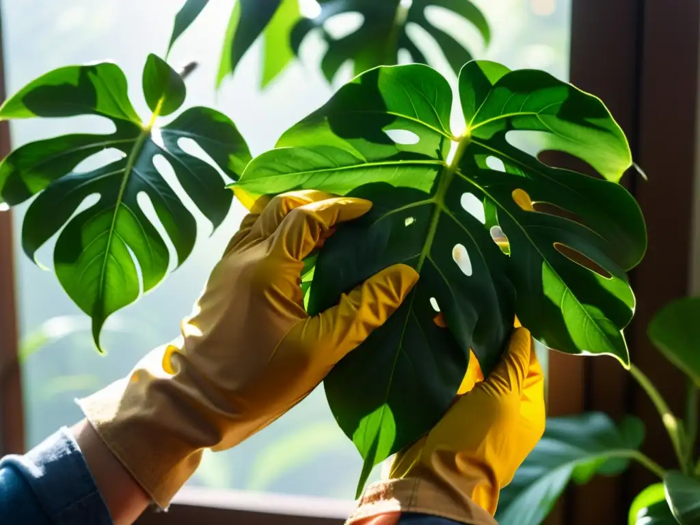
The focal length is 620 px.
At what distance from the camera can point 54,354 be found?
122 centimetres

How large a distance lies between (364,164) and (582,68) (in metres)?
0.46

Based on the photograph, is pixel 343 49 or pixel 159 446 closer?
pixel 159 446

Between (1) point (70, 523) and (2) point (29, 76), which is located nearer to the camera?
(1) point (70, 523)

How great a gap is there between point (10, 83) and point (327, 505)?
937 millimetres

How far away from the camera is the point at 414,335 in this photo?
517 millimetres

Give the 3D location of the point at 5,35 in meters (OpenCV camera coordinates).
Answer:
(-0.61, -0.40, 1.10)

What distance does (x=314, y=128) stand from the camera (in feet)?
1.75

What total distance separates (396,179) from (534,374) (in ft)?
0.81

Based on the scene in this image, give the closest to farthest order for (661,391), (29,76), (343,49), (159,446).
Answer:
(159,446), (343,49), (661,391), (29,76)

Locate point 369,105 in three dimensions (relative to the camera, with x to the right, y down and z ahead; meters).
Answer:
(0.02, -0.13, 0.53)

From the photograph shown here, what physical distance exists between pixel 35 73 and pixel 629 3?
3.28 feet

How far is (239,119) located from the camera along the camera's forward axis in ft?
3.48

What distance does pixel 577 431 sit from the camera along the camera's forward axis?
2.82 feet

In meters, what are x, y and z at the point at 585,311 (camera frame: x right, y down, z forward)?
(0.20, 0.04, 0.54)

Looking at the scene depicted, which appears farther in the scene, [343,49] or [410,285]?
[343,49]

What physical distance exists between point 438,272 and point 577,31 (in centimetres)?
52

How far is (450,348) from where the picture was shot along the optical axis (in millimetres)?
513

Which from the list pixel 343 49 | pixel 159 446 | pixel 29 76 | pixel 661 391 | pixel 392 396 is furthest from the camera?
pixel 29 76

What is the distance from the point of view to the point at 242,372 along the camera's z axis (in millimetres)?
559

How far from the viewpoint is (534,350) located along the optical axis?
640mm

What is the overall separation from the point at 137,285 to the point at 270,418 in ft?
0.70

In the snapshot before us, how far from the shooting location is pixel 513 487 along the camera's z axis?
2.49 ft
